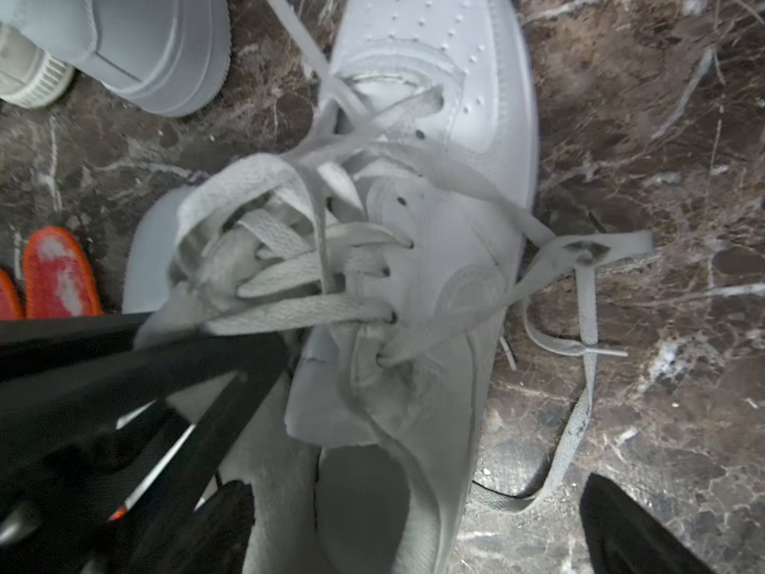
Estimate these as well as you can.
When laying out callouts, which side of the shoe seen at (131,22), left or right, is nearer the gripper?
right
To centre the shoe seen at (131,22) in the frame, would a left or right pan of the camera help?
left
